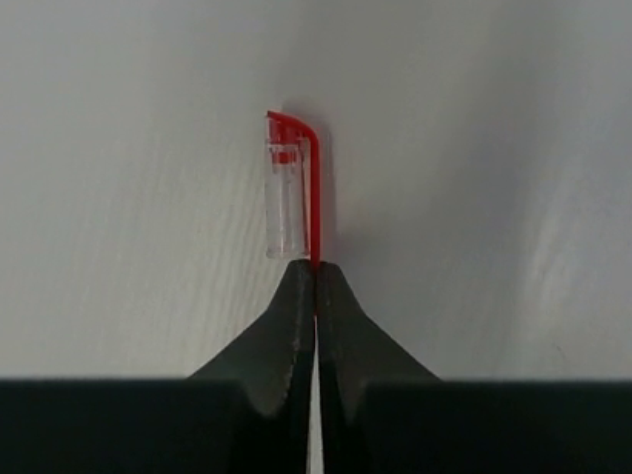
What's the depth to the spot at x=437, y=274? 149 mm
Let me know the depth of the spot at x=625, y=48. 130 mm
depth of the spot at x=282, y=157 151 mm
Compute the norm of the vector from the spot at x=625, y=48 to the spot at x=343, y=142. 67 mm
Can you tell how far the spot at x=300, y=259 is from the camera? 149 mm
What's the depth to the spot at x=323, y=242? 154 mm
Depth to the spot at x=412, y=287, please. 151 mm
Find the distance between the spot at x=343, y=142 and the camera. 147 mm
